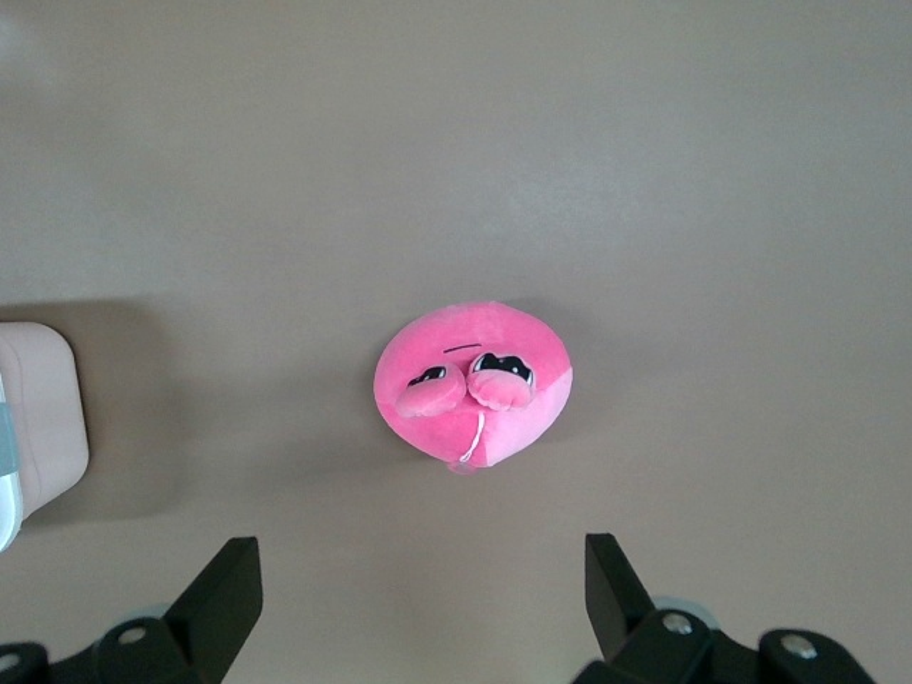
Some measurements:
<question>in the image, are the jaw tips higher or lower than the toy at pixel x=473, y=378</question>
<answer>lower</answer>
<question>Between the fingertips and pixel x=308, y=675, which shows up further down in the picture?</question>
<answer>pixel x=308, y=675</answer>
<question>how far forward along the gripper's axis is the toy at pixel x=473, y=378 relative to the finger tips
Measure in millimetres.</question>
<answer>275</answer>
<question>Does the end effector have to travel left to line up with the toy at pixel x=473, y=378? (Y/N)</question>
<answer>N</answer>
